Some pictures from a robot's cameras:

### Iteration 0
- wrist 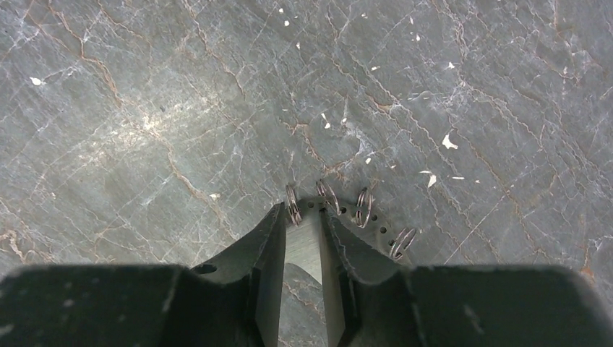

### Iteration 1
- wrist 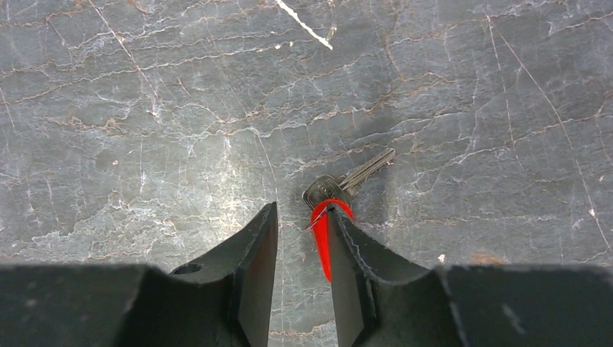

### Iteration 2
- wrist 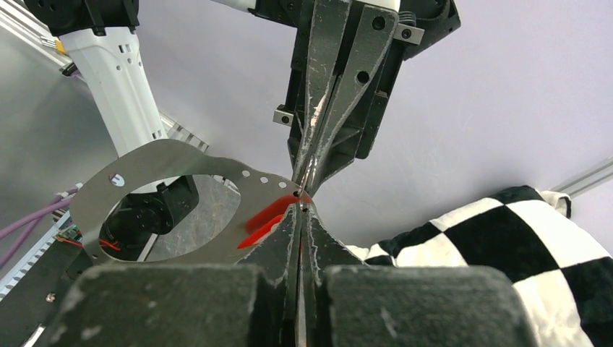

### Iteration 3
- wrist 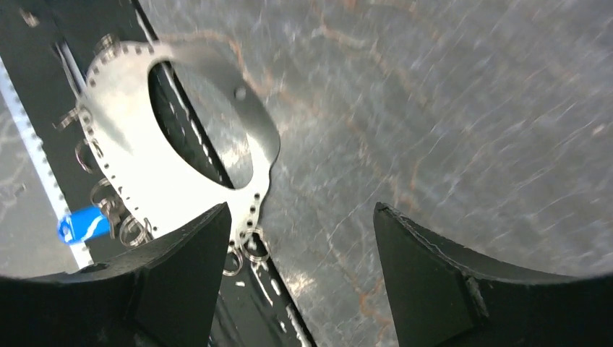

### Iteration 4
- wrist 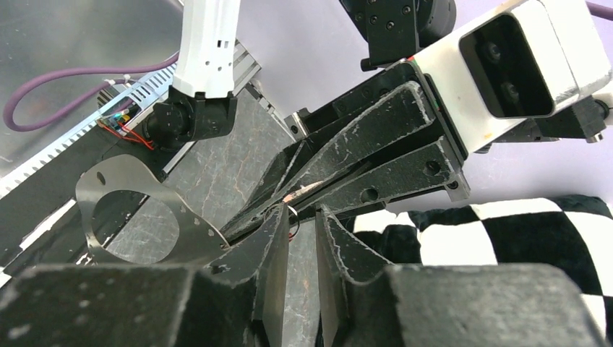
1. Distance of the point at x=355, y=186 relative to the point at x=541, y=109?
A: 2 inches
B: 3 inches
B
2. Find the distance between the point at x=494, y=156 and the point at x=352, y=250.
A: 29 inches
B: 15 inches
A
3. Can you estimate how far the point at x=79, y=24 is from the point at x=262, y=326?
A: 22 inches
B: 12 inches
A
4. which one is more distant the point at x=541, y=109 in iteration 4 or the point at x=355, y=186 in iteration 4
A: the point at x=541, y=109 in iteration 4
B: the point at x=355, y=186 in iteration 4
B
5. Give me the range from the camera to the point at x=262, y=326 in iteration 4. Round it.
3 inches
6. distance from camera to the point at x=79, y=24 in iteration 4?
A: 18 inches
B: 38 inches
A
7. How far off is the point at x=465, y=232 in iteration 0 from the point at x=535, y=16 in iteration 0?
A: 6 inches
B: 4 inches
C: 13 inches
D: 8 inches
A
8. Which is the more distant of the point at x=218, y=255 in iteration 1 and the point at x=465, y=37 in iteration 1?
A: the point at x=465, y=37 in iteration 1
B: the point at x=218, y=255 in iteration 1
A
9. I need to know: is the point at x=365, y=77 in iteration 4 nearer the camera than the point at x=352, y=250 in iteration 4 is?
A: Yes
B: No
B
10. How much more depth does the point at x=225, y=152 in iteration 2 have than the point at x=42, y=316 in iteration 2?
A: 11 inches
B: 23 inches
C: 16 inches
C
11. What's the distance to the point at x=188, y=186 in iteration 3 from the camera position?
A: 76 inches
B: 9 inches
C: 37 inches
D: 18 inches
B
